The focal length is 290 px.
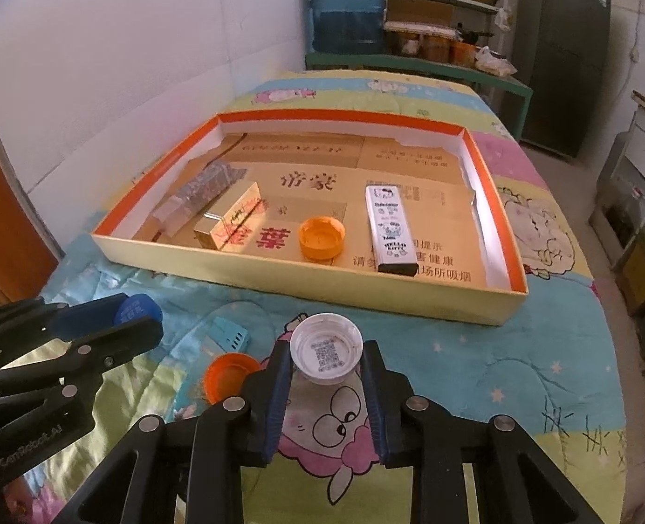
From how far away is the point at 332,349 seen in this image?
0.398 feet

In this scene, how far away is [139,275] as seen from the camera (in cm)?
18.4

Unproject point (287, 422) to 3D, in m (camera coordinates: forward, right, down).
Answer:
(0.119, -0.017, 0.075)

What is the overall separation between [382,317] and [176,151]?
25.9cm

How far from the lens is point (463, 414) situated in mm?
115

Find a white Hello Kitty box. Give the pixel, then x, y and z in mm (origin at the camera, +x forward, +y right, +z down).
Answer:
(390, 228), at (182, 44, -22)

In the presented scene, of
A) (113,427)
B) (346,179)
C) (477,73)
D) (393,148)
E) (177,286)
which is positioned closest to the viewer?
(113,427)

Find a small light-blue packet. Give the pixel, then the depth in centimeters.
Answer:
[231, 334], 14.3 centimeters

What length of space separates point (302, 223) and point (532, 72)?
6.593ft

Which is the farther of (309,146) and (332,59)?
(332,59)

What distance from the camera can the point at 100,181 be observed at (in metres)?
0.255

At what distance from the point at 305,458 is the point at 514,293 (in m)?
0.129

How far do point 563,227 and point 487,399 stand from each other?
19.9 cm

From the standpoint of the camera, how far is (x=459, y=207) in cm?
21.2

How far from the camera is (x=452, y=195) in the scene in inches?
8.73

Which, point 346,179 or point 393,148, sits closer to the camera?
point 346,179

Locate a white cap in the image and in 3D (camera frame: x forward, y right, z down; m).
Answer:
(325, 349), at (0.121, 0.001, 0.038)

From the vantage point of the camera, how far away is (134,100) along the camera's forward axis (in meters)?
0.271

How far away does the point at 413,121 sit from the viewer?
27.6cm

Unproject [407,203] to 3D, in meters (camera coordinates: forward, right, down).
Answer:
(0.214, 0.066, -0.045)
